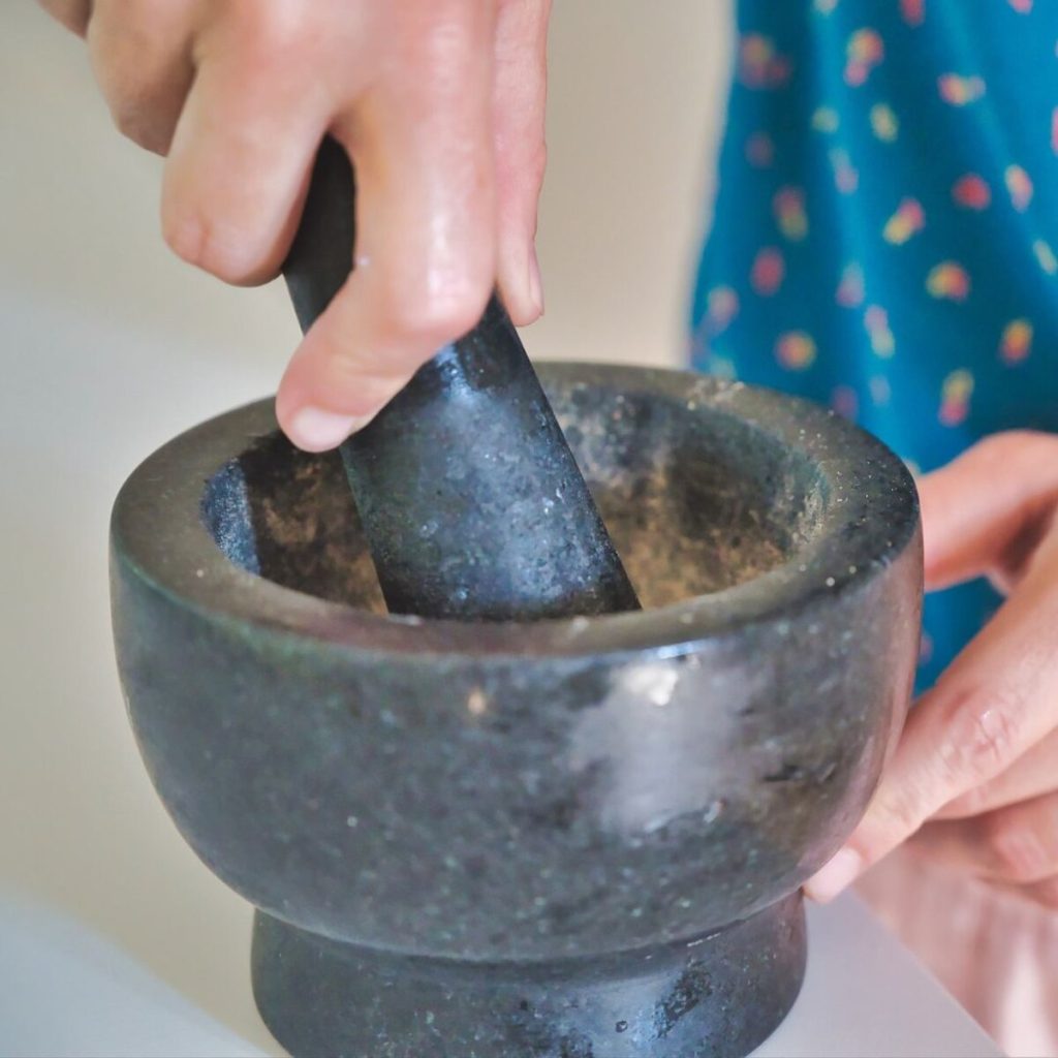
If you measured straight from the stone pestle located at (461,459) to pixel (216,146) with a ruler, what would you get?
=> ~3.3 in
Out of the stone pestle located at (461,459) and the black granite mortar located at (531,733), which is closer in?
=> The black granite mortar
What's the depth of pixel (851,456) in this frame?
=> ~17.9 in
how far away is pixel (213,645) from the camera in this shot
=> ~15.1 in
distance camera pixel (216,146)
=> ~15.0 in
